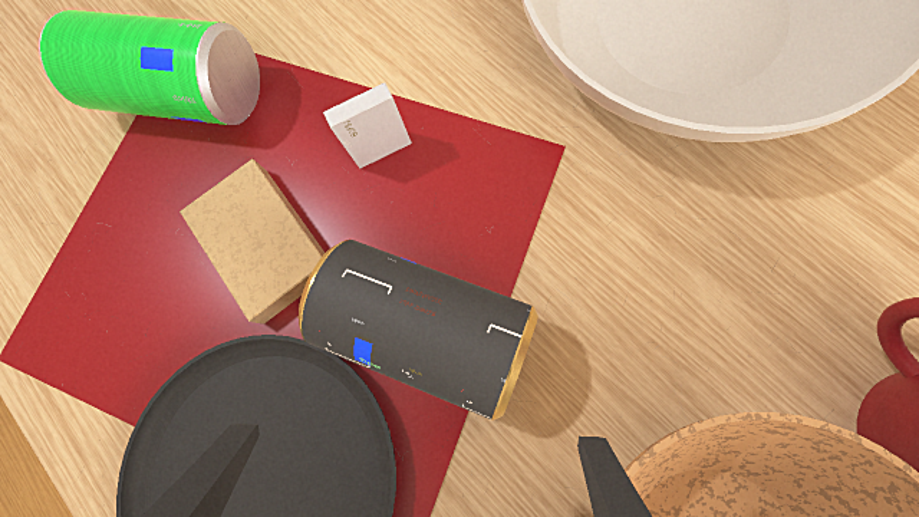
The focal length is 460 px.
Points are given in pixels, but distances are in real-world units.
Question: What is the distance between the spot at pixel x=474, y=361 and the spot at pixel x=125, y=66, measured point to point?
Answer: 28.9 cm

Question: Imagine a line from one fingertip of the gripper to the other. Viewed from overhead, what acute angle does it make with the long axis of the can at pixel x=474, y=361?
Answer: 19 deg

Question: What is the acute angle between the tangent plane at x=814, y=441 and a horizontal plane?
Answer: 70 deg

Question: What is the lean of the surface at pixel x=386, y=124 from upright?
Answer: 0 deg

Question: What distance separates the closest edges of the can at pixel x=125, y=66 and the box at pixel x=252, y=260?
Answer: 3.2 cm

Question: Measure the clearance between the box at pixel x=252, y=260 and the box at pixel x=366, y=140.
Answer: 5.4 cm

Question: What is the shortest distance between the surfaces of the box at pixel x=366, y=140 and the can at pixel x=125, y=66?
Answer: 8.3 cm

